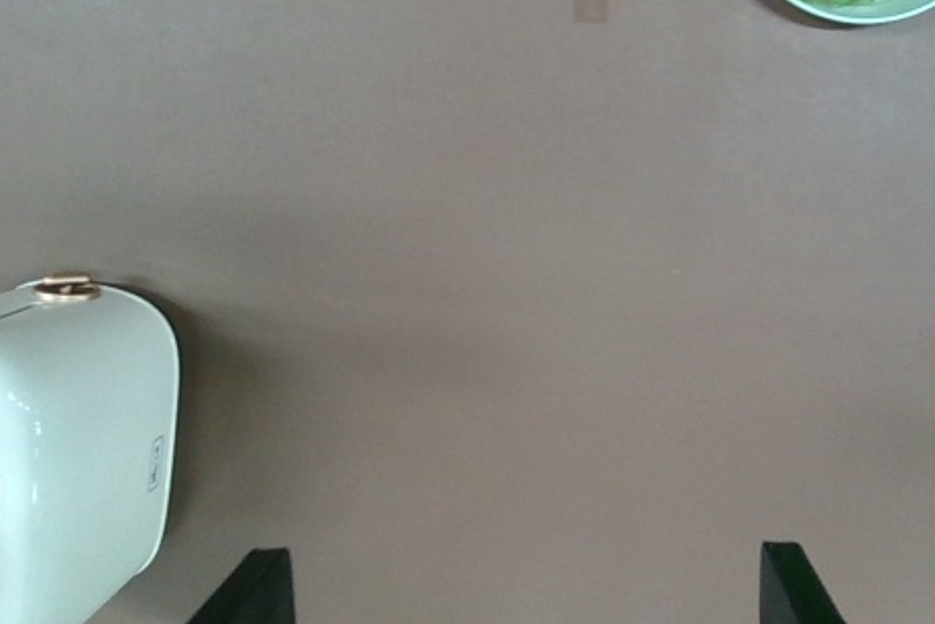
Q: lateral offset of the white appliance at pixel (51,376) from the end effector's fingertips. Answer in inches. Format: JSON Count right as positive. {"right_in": -11.7}
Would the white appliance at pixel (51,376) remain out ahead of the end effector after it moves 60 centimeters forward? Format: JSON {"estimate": false}
